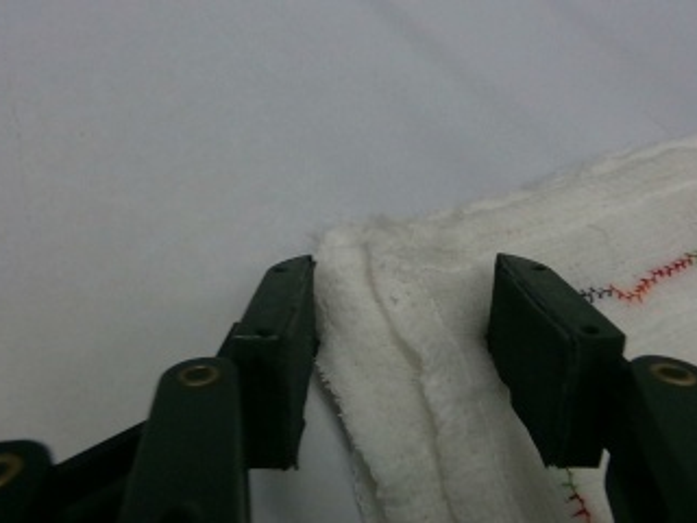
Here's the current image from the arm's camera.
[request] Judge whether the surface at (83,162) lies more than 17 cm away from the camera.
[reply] no
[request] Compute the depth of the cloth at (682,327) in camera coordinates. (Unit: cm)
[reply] 9.6 cm
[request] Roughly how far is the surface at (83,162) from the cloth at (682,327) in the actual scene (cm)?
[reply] 15.3 cm
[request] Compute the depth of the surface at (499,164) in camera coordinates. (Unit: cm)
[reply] 14.2 cm
